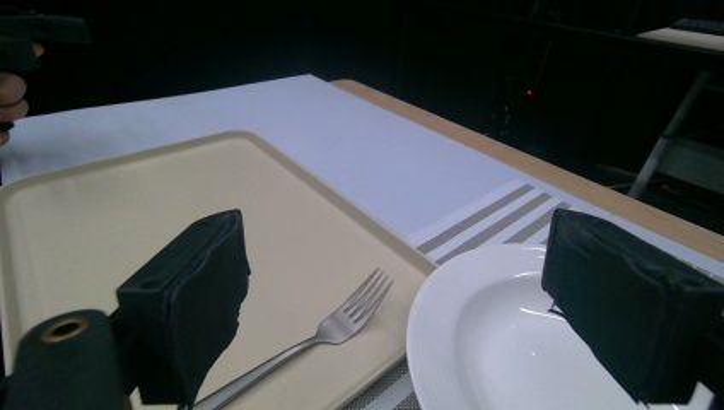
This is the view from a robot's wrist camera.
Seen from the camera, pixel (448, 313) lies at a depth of 0.245m.
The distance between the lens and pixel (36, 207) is 0.351m.
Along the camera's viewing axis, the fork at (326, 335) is 0.254m out.
